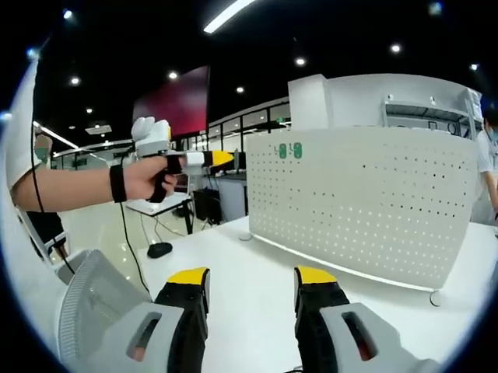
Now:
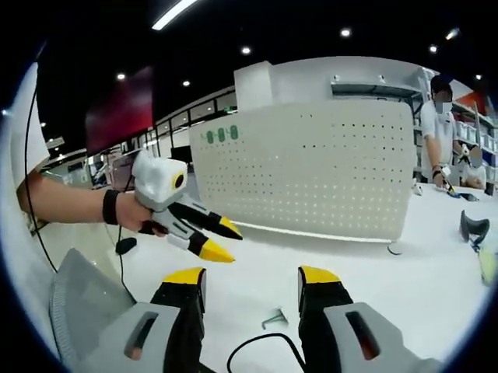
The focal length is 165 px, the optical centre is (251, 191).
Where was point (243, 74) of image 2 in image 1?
[297, 86]
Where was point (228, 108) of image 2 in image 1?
[281, 119]
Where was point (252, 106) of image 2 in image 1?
[306, 119]
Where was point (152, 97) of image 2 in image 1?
[207, 100]
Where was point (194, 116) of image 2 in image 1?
[247, 124]
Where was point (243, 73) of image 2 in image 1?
[298, 85]
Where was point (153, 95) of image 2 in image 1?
[208, 98]
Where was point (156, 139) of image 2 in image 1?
[206, 141]
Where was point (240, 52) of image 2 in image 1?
[295, 63]
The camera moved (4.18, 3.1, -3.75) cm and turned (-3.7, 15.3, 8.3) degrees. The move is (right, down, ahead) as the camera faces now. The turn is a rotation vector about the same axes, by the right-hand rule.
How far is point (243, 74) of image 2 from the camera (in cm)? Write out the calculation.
Match in image 1: (297, 86)
Lens distortion: too large to triangulate
Depth by eye ≈ 249.4 cm
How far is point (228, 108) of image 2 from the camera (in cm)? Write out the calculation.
Match in image 1: (281, 119)
Lens distortion: too large to triangulate
Depth by eye ≈ 368.3 cm
